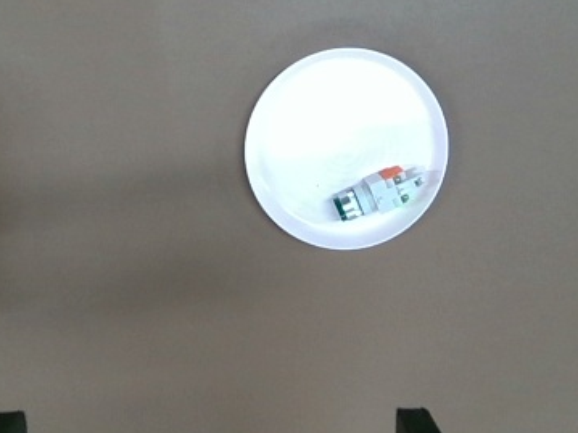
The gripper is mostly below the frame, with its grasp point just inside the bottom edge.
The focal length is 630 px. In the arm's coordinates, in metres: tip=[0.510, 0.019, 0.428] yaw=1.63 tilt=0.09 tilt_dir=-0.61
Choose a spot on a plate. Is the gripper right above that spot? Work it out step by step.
Plate: pixel (348, 113)
Spot straight below the gripper: (261, 172)
Gap right in the image ~ 0.080 m
Gap up in the image ~ 0.053 m
Image right, in the arm's axes = (cos(yaw), sin(yaw)) = (cos(1.63), sin(1.63)) = (-0.059, 0.998)
Image up, in the arm's axes = (-sin(yaw), cos(yaw)) = (-0.998, -0.059)
Move = gap right * image right + gap up * image up = 0.080 * (-0.059, 0.998) + 0.053 * (-0.998, -0.059) = (-0.058, 0.077) m
New position = tip + move = (0.510, 0.019) + (-0.058, 0.077) = (0.452, 0.096) m
Distance to move = sqrt((-0.058)**2 + 0.077**2) = 0.096 m
Lined up (within 0.02 m)? 0.096 >= 0.02, so no
